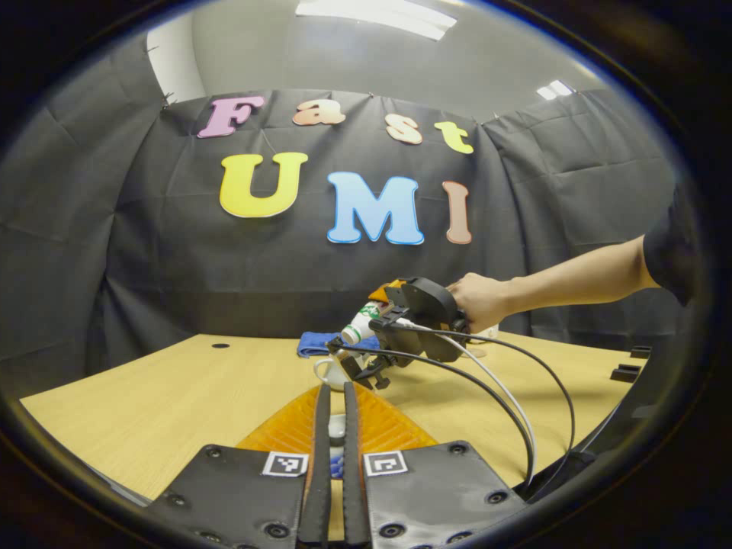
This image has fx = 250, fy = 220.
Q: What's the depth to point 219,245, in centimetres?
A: 73.5
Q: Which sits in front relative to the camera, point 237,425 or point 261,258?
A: point 237,425
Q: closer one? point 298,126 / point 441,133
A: point 298,126
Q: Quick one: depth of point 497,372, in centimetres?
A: 43.7
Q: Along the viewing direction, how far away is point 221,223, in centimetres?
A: 74.3
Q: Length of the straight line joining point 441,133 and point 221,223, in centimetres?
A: 116.4
